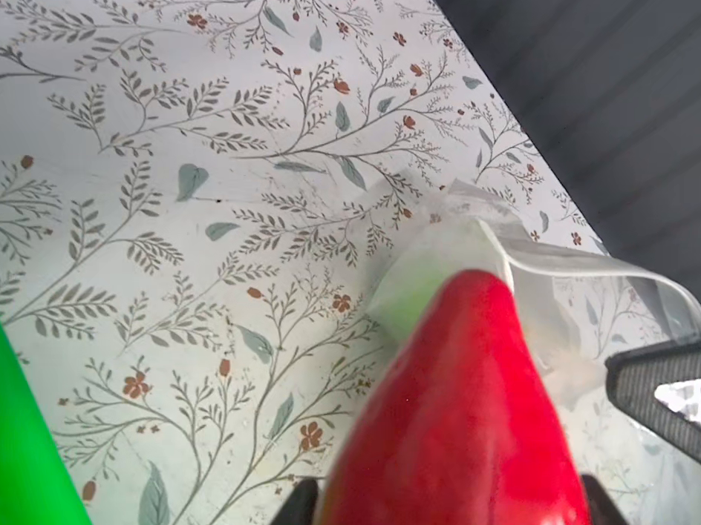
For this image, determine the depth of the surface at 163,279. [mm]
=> I'd say 342 mm.
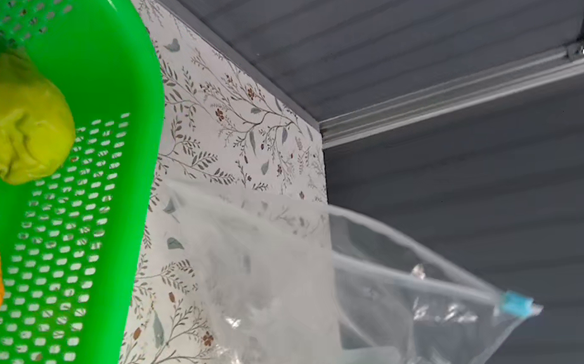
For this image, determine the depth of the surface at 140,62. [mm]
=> I'd say 288 mm.
